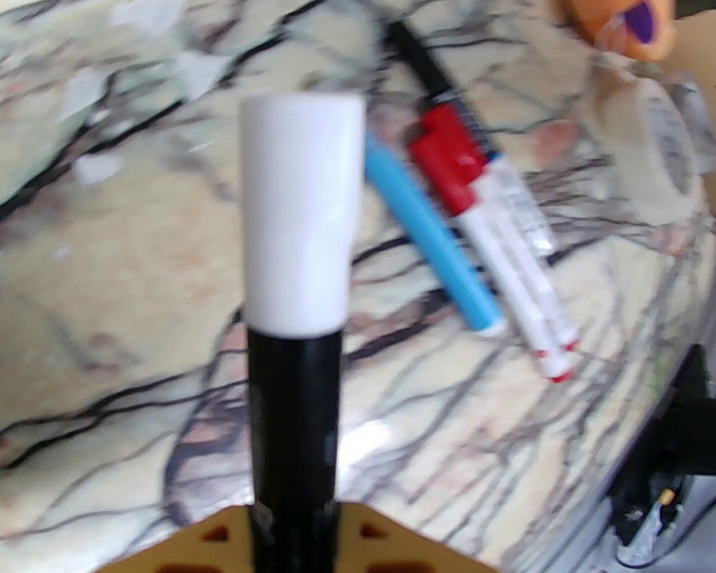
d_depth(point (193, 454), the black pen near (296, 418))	0.092 m
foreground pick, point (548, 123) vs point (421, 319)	point (421, 319)
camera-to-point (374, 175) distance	0.204 m
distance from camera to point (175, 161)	0.169 m
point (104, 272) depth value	0.152 m
